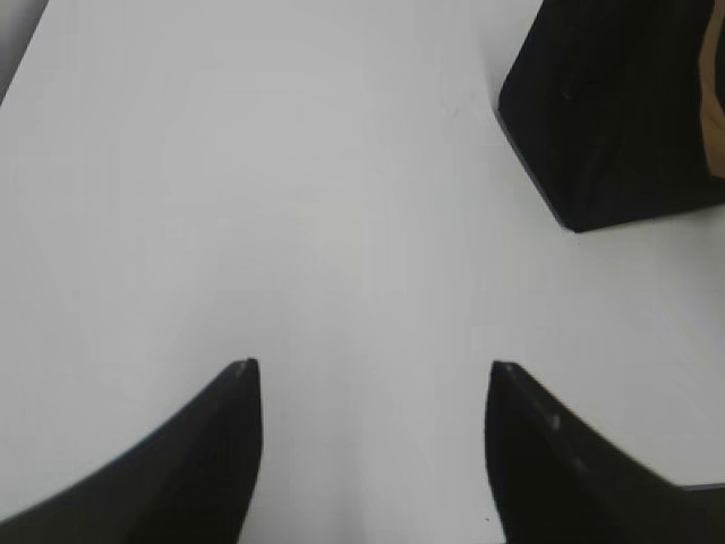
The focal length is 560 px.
From the wrist camera view, how far is the black bag @ [600, 101] from the fingertips (centimeters)? -> 33.3
